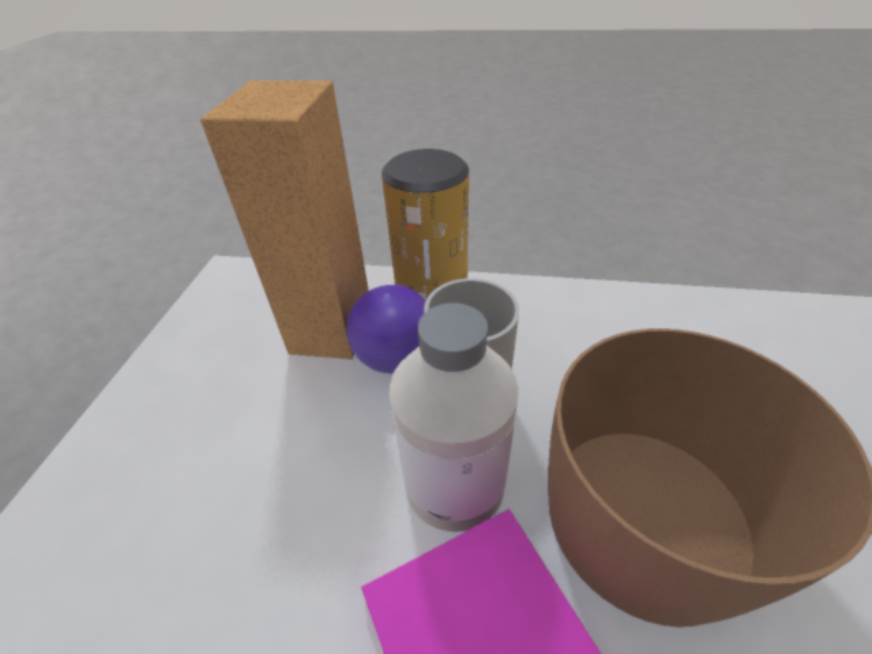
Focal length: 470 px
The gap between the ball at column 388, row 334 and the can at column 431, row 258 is 2.2 centimetres.
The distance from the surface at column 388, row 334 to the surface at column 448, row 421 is 12.3 centimetres.
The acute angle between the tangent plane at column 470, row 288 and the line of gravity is 2 deg.
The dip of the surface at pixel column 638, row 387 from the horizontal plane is 85 deg.
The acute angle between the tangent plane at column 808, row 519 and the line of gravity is 5 deg.
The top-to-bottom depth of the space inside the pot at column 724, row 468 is 9.0 centimetres.
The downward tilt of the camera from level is 44 deg.
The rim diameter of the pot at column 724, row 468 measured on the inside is 12.6 centimetres.
